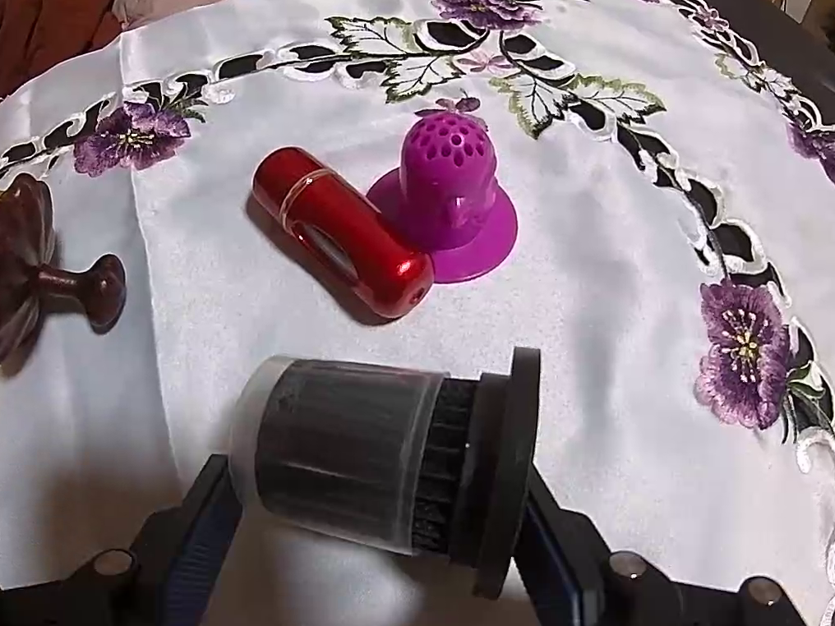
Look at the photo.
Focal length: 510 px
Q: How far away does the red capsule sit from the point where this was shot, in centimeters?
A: Somewhere near 15.5 centimeters.
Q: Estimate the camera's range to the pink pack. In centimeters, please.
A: I can't see the pink pack here.
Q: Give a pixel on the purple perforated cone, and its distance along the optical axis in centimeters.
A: 449,191, 14.8 centimeters
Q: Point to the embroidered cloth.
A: 626,282
